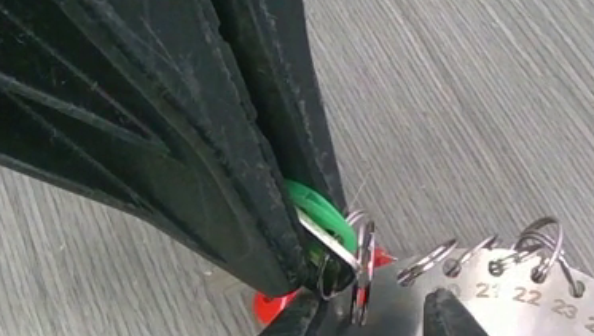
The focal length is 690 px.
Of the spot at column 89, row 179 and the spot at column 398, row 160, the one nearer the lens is the spot at column 89, row 179.
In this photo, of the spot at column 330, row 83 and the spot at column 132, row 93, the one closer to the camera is the spot at column 132, row 93.
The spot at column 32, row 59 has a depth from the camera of 99 mm.
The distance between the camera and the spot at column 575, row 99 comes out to 251 mm.
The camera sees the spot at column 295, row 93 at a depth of 104 mm.
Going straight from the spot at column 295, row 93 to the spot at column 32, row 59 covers 36 mm.
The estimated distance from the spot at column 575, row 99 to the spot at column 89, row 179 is 194 mm.
